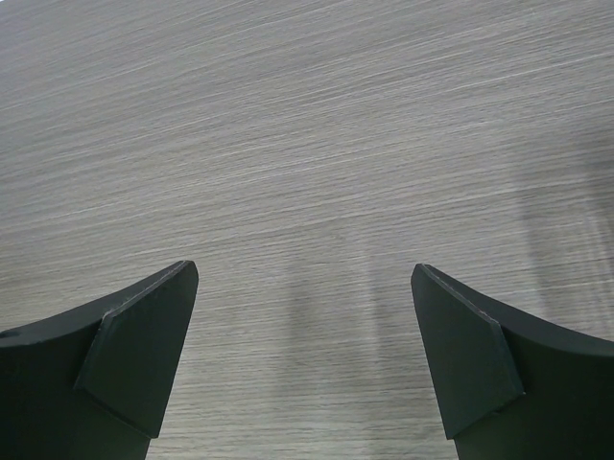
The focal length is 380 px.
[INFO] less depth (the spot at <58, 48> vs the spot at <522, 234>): the spot at <522, 234>
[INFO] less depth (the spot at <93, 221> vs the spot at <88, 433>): the spot at <88, 433>
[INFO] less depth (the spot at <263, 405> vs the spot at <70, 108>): the spot at <263, 405>
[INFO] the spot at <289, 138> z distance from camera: 30.5 cm
